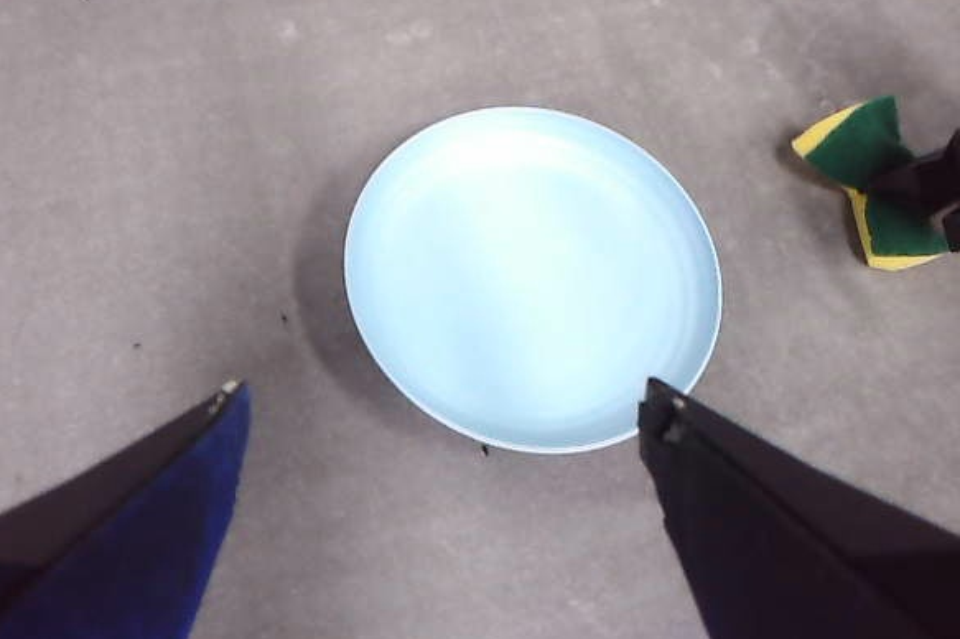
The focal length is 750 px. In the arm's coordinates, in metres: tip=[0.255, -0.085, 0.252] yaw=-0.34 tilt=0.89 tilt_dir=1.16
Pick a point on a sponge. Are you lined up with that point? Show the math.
Sponge: at (862, 173)
Where the gripper would land if lowered straight down: (403, 583)
Offset right in the image: about 0.270 m
Offset up in the image: about 0.224 m
Image right, in the arm's axes = (cos(yaw), sin(yaw)) = (cos(-0.34), sin(-0.34)) = (0.943, -0.333)
Image up, in the arm's axes = (-sin(yaw), cos(yaw)) = (0.333, 0.943)
Move = offset right * image right + offset up * image up = 0.270 * (0.943, -0.333) + 0.224 * (0.333, 0.943) = (0.329, 0.121) m
New position = tip + move = (0.255, -0.085) + (0.329, 0.121) = (0.584, 0.036) m
Distance to move = sqrt(0.329^2 + 0.121^2) = 0.351 m
Lined up (within 0.02 m)? 0.351 >= 0.02, so no
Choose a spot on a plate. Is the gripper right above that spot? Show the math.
Plate: at (532, 279)
Where the gripper would land if lowered straight down: (403, 583)
Offset right in the image: about 0.069 m
Offset up in the image: about 0.154 m
Image right, in the arm's axes = (cos(yaw), sin(yaw)) = (cos(-0.34), sin(-0.34)) = (0.943, -0.333)
Image up, in the arm's axes = (-sin(yaw), cos(yaw)) = (0.333, 0.943)
Move = offset right * image right + offset up * image up = 0.069 * (0.943, -0.333) + 0.154 * (0.333, 0.943) = (0.116, 0.122) m
New position = tip + move = (0.255, -0.085) + (0.116, 0.122) = (0.371, 0.037) m
Distance to move = sqrt(0.116^2 + 0.122^2) = 0.168 m
Lined up (within 0.02 m)? 0.168 >= 0.02, so no
